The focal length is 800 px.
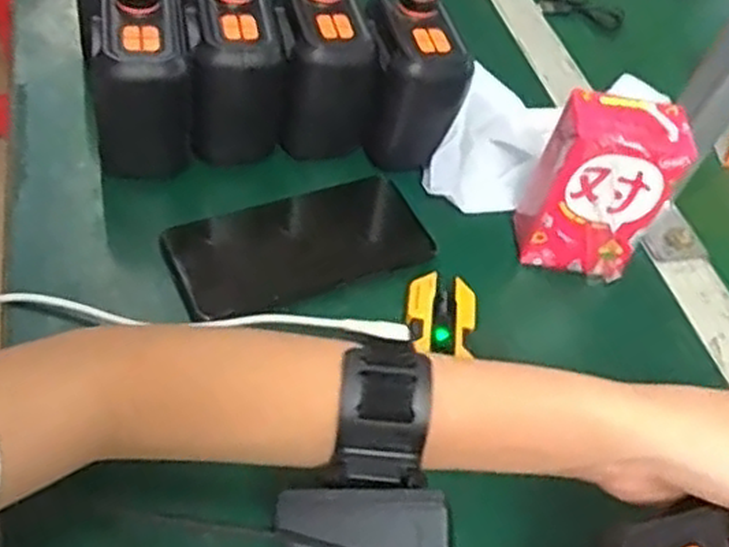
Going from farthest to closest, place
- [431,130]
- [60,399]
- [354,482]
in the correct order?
[431,130]
[354,482]
[60,399]

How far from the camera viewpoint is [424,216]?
545 millimetres

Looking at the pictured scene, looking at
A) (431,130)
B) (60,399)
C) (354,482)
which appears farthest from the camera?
(431,130)

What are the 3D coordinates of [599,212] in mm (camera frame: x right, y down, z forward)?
(135, -35, 475)

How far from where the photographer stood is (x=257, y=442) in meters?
0.33

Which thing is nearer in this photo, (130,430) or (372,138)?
(130,430)

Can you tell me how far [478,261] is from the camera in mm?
554

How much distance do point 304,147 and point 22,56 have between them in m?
0.23

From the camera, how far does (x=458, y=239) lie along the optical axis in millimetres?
553

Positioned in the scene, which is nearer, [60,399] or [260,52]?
[60,399]

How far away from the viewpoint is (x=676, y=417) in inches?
12.31

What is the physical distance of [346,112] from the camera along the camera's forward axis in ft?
1.68

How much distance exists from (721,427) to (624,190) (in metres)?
0.18

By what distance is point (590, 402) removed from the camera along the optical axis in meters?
0.32

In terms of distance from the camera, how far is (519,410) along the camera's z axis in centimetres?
31.8

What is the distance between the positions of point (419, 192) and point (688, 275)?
0.18 meters

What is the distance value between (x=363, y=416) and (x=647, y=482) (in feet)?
0.38

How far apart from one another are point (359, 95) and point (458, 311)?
0.506 ft

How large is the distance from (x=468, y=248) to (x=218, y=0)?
0.754 ft

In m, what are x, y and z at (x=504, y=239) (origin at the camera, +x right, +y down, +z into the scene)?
(0.094, -0.023, 0.552)

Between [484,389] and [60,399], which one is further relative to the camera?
[484,389]

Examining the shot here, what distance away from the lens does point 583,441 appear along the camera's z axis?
0.32 metres

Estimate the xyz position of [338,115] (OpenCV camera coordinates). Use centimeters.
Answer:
(-1.7, -10.1, 51.3)
